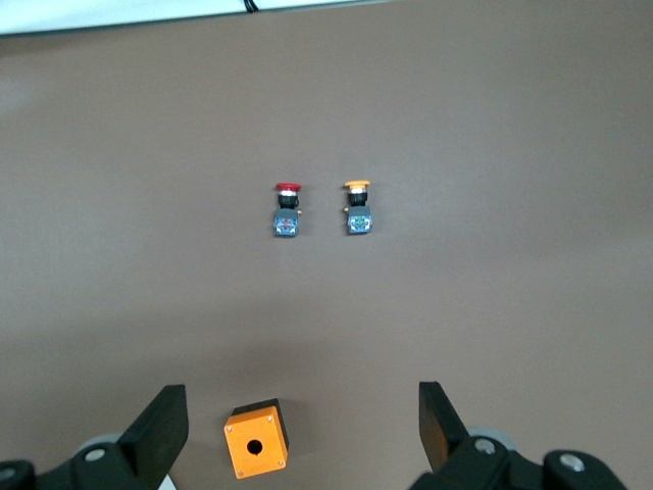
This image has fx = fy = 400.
1. Need to know: does aligning with the red button at (287,210) require a leftward move of the jaws? It may not be in the frame, in which case answer "n/a".
Yes.
